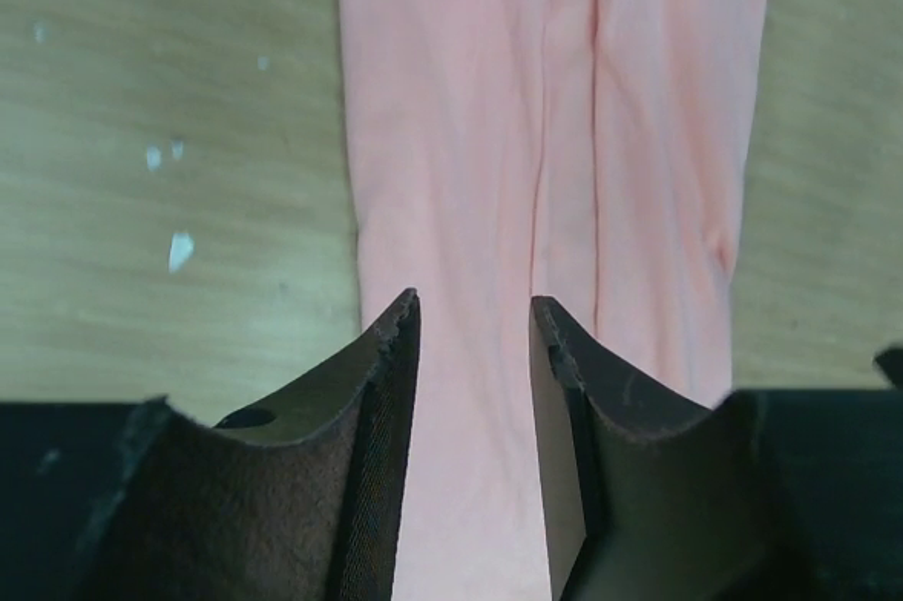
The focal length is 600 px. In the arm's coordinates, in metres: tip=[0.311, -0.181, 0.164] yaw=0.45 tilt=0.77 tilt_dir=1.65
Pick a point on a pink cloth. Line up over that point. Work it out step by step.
Pink cloth: at (554, 22)
Spot straight below the gripper: (374, 223)
Offset right in the picture ~ 0.090 m
Offset up in the picture ~ 0.097 m
Picture right, in the arm's axes = (cos(yaw), sin(yaw)) = (cos(0.45), sin(0.45)) = (0.900, 0.435)
Picture up, in the arm's axes = (-sin(yaw), cos(yaw)) = (-0.435, 0.900)
Move = offset right * picture right + offset up * picture up = 0.090 * (0.900, 0.435) + 0.097 * (-0.435, 0.900) = (0.039, 0.126) m
New position = tip + move = (0.311, -0.181) + (0.039, 0.126) = (0.350, -0.055) m
Length of the move = sqrt(0.039**2 + 0.126**2) = 0.132 m
Lined up before moving (within 0.02 m)? 0.132 >= 0.02, so no
